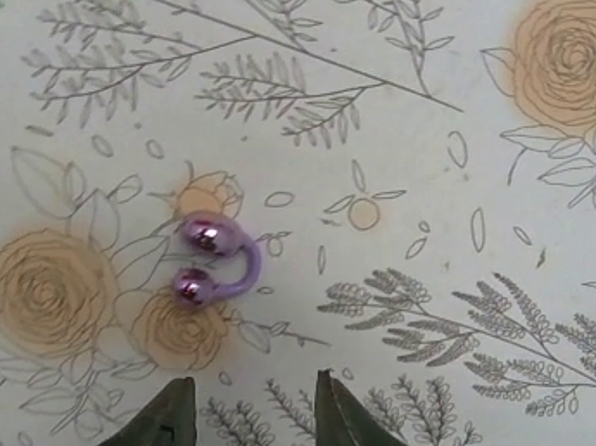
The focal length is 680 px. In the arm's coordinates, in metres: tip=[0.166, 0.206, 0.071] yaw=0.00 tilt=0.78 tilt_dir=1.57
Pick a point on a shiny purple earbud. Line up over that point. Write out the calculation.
Shiny purple earbud: at (209, 232)
Going straight down, the gripper lands at: (258, 352)
Error right in the image ≈ -0.014 m
Error up in the image ≈ 0.036 m
Image right, in the arm's axes = (cos(yaw), sin(yaw)) = (cos(0.00), sin(0.00)) = (1.000, 0.000)
Image up, in the arm's axes = (-sin(yaw), cos(yaw)) = (0.000, 1.000)
Move = error right * image right + error up * image up = -0.014 * (1.000, 0.000) + 0.036 * (0.000, 1.000) = (-0.014, 0.036) m
New position = tip + move = (0.166, 0.206) + (-0.014, 0.036) = (0.152, 0.242) m
Length of the move = sqrt((-0.014)^2 + 0.036^2) = 0.039 m
Lined up before moving (within 0.02 m)? 0.039 >= 0.02, so no
